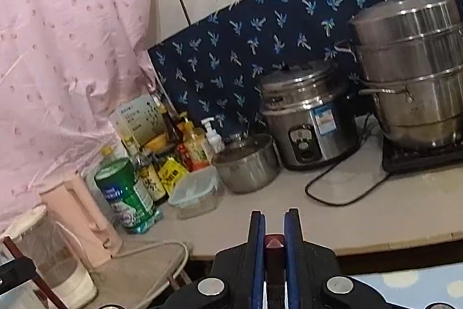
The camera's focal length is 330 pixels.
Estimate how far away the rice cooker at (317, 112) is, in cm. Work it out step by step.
Physical span ≈ 23.0 cm
Edges: (267, 123), (350, 106)
Span in the image = √((350 − 267)² + (123 − 106)²) = 85 px
Depth = focal length × physical span ÷ span in the image = 330 × 23.0 ÷ 85 = 89.3 cm
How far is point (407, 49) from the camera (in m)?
0.595
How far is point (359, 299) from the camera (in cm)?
6.7
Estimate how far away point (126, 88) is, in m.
1.160
